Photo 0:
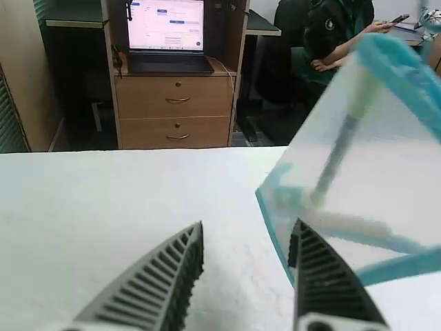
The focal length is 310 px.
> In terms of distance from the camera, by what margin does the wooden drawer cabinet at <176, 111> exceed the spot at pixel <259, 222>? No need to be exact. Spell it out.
Ninety centimetres.
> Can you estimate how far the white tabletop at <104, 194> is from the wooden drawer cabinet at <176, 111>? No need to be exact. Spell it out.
Ninety-two centimetres.
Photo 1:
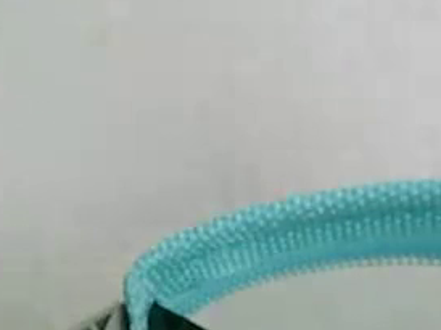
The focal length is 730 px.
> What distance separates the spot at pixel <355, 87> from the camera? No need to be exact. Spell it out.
Thirty-two centimetres.
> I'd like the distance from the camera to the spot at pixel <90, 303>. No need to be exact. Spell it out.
Thirty-one centimetres.
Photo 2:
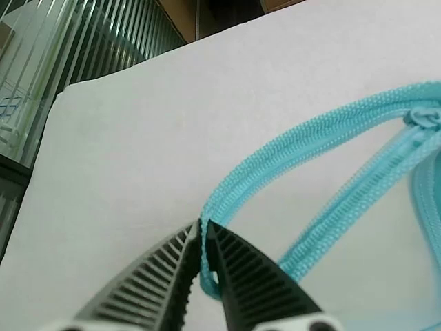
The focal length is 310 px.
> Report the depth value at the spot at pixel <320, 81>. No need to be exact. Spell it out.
Thirty centimetres.
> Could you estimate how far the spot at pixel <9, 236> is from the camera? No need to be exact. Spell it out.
Forty-one centimetres.
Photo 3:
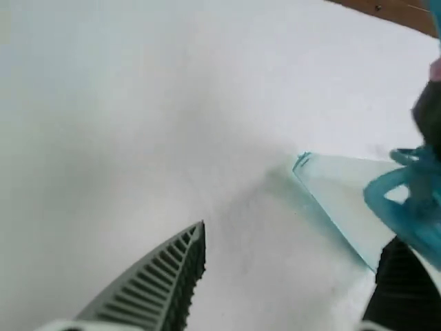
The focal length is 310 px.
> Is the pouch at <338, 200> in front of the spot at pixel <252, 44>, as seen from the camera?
Yes.
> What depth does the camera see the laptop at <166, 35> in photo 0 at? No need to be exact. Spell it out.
One hundred thirty-six centimetres.
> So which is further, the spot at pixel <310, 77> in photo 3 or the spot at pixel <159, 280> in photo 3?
The spot at pixel <310, 77> in photo 3.
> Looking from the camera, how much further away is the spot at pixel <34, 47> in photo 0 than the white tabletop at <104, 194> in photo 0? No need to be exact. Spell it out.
Seventy-nine centimetres.
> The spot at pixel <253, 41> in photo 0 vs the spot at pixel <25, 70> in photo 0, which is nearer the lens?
The spot at pixel <25, 70> in photo 0.
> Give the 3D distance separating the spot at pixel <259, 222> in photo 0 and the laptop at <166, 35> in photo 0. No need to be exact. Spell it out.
One hundred sixteen centimetres.
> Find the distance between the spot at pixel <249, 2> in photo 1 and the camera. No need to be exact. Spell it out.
Thirty-five centimetres.
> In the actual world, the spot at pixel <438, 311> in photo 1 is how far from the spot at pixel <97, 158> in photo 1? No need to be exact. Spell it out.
Sixteen centimetres.
